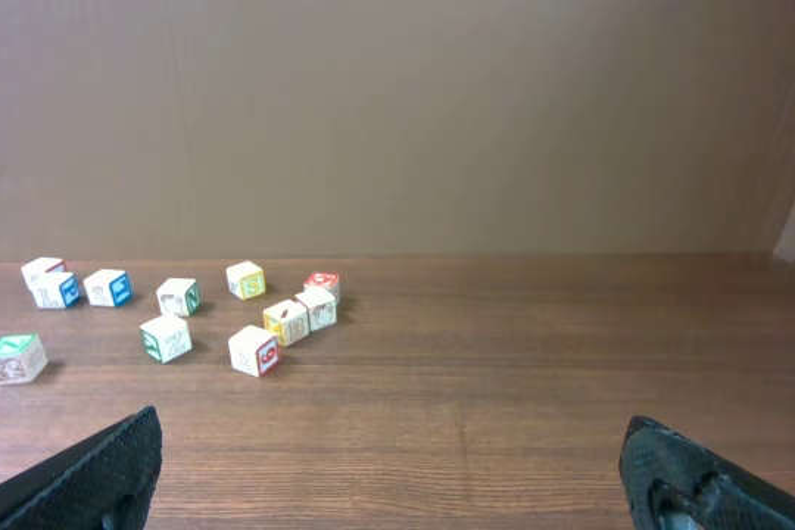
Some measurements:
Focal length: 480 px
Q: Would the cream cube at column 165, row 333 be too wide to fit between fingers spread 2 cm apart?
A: yep
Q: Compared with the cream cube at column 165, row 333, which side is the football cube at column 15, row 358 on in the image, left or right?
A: left
